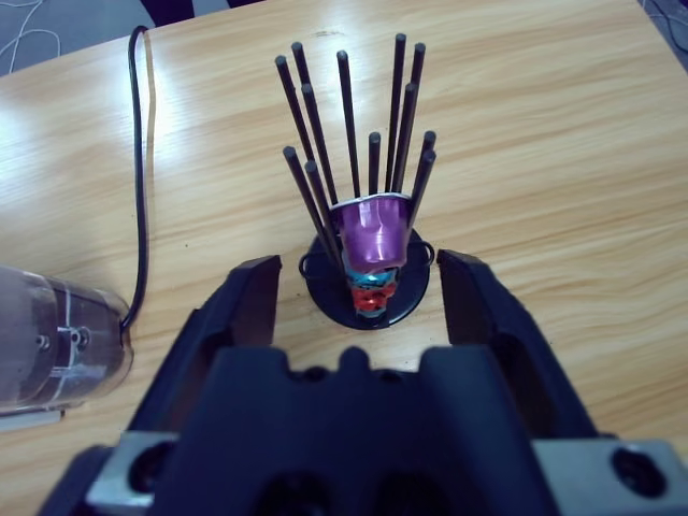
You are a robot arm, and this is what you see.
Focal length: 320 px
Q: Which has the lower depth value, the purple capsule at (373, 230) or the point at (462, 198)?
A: the purple capsule at (373, 230)
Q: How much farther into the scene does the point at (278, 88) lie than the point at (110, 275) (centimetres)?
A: ~4.7 centimeters
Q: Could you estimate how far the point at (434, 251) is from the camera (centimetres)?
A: ~29.3 centimeters
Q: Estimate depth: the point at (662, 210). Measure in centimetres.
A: ~29.6 centimeters
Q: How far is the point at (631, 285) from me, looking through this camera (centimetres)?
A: ~27.9 centimeters
